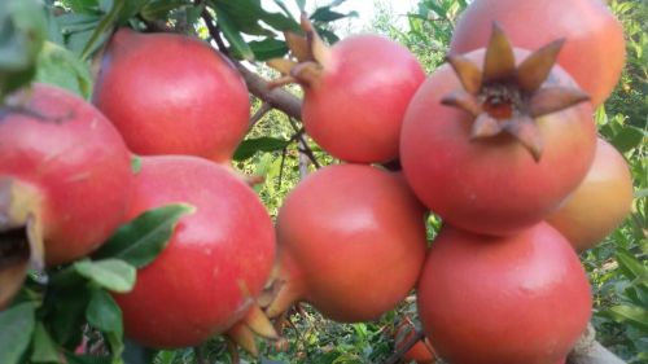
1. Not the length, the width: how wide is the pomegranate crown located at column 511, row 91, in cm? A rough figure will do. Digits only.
6
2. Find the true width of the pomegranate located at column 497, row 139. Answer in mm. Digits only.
85
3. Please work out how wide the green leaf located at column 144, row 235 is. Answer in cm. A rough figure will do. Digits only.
2
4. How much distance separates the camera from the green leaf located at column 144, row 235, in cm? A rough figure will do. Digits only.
46
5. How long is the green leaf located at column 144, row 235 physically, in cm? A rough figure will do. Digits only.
5
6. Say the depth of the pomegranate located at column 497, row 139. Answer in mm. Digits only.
479
